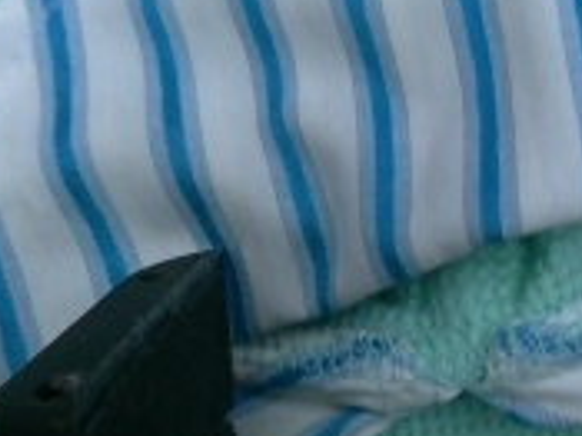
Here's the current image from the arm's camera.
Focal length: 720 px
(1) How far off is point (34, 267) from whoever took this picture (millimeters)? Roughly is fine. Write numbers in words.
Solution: ninety-eight millimetres
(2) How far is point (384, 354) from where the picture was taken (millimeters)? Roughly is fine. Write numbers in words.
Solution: eighty-nine millimetres
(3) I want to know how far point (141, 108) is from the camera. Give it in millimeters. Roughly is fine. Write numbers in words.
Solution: ninety-six millimetres
